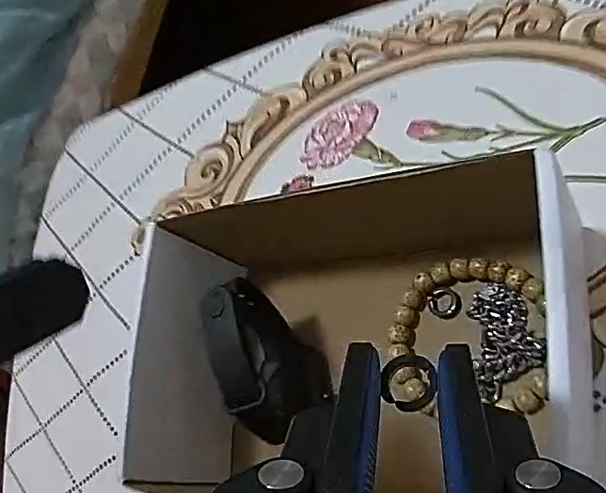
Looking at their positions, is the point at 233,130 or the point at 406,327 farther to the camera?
the point at 233,130

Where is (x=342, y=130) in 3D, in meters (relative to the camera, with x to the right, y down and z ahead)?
(0.021, -0.063, 0.312)

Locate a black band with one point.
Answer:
(243, 351)

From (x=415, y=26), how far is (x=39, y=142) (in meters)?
0.39

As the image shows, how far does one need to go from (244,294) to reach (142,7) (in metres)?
0.51

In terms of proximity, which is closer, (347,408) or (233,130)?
(347,408)

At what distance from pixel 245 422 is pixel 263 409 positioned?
0.01m

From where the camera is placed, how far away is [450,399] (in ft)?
0.33

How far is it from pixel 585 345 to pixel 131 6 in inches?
23.95

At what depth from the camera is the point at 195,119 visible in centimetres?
39.3

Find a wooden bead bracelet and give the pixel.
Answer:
(469, 276)

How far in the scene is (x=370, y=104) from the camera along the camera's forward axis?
0.31 metres

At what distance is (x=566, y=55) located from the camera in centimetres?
24.7

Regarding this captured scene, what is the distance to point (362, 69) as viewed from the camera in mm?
319

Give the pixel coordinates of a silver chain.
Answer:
(506, 332)

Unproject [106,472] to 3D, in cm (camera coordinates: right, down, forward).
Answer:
(-12.8, 14.1, 33.3)

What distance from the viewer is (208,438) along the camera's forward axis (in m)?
0.27

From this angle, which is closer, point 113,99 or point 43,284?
point 43,284

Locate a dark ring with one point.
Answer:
(409,384)

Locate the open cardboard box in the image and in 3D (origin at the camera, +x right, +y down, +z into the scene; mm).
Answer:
(563, 271), at (72, 8, 151)

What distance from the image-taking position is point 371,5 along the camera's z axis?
981 millimetres

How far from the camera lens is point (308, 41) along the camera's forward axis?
354mm
